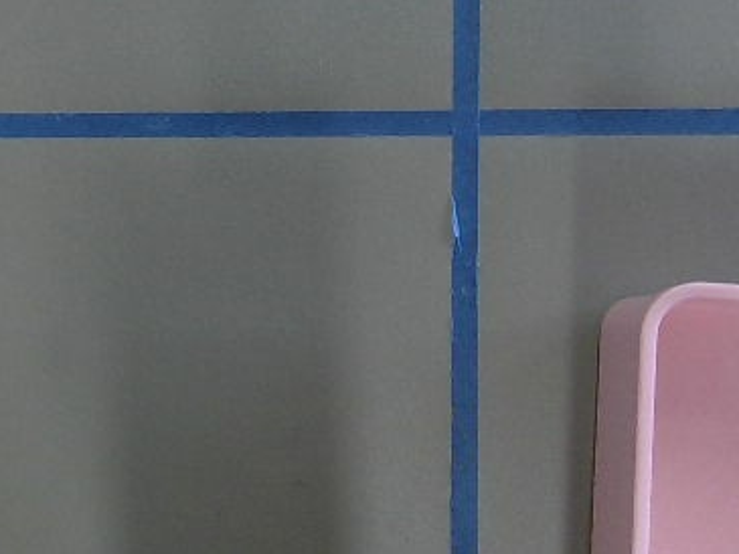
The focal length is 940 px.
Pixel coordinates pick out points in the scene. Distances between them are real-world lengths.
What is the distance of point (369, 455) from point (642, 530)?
0.126 metres

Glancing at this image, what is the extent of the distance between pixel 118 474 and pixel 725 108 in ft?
0.896

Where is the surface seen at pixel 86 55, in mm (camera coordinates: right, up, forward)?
(-114, 89, 366)

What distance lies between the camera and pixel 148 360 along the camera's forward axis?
370mm

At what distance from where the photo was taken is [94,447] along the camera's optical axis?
372 mm

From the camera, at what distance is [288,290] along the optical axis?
0.366 meters

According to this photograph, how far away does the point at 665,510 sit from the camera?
36.0cm

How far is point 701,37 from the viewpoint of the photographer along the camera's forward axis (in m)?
0.355

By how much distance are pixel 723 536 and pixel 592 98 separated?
16.9 cm

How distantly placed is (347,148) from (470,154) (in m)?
0.048

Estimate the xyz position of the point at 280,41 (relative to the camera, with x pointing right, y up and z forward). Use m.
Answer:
(-0.035, 0.093, 0.363)

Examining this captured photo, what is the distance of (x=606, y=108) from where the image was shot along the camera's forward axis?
35.8 cm

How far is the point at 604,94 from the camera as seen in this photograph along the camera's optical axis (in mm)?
358

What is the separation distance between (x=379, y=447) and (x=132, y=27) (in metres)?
0.193

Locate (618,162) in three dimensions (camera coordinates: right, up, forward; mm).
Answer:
(94, 44, 358)

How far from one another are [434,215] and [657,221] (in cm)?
8.3

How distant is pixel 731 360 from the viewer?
14.03 inches

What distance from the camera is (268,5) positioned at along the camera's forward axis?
1.188 ft
